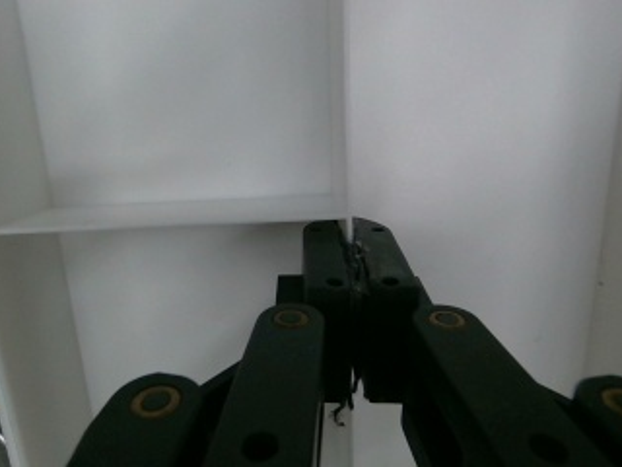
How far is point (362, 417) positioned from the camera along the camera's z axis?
0.444 feet

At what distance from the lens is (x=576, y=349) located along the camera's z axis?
0.13m

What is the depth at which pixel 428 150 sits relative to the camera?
116 millimetres

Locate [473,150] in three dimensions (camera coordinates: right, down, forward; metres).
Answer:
(0.045, -0.023, 0.117)

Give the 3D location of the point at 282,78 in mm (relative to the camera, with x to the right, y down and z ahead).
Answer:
(-7, -40, 109)

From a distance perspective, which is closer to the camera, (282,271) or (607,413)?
(607,413)

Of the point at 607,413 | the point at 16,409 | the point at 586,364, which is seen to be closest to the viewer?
the point at 607,413

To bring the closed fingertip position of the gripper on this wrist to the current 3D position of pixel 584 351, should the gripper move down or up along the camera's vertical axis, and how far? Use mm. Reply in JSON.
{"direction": "down", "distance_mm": 30}

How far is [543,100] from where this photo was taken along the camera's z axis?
0.11 meters

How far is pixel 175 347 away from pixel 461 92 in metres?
0.11

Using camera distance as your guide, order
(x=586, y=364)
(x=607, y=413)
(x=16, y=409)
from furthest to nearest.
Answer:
(x=586, y=364) > (x=16, y=409) > (x=607, y=413)

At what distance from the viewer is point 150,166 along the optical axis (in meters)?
0.11

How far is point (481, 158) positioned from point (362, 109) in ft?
0.12

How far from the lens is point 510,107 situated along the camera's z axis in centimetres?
11.4

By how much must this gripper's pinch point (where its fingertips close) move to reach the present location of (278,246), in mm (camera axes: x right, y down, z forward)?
(-18, -4, 8)

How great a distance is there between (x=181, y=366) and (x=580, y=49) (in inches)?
5.61

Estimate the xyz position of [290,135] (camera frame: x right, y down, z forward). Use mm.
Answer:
(-5, -26, 113)

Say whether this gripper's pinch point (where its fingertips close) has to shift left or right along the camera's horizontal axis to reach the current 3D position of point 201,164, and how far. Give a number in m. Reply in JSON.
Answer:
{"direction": "left", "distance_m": 0.038}

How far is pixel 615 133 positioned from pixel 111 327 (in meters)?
0.15

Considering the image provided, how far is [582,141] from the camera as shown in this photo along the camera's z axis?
11.7cm

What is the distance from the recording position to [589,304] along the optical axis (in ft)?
0.43

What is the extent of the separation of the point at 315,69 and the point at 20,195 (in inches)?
3.21

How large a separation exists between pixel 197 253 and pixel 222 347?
0.03 metres

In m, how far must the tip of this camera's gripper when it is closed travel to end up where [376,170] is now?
0.03

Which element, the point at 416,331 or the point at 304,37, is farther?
the point at 304,37

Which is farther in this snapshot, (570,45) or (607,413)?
(570,45)

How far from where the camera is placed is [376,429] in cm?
13.7
